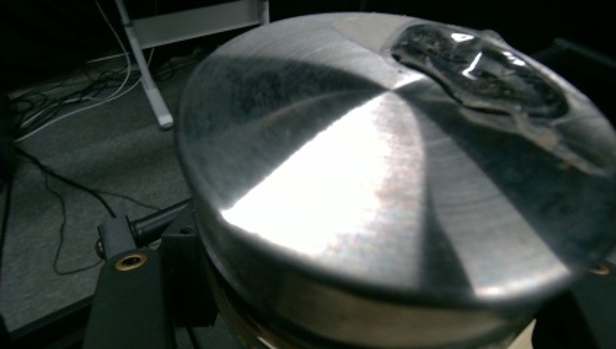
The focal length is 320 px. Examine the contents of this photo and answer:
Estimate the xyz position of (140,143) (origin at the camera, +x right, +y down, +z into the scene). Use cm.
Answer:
(-89.6, -16.9, 167.5)

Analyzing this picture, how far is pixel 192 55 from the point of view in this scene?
2220 millimetres

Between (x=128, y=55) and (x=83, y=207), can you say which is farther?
(x=128, y=55)

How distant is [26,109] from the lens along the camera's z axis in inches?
71.63

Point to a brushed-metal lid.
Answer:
(378, 181)

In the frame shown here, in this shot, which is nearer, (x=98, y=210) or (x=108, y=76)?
(x=98, y=210)

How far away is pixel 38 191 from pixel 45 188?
0.029 m

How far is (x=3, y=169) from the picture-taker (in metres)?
1.439

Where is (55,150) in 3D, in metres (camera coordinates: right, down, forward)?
(-1.303, -0.126, 1.615)

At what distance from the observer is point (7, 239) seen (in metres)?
1.260

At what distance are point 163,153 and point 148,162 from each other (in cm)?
8.4

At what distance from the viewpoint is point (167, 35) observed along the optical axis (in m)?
1.891

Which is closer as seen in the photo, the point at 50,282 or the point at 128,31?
the point at 50,282

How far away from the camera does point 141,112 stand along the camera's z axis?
1.852 m

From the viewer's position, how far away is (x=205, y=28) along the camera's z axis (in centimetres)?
197.6

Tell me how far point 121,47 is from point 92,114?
1.692ft

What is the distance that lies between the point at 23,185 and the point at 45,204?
0.184 metres

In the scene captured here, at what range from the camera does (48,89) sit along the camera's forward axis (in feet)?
6.432
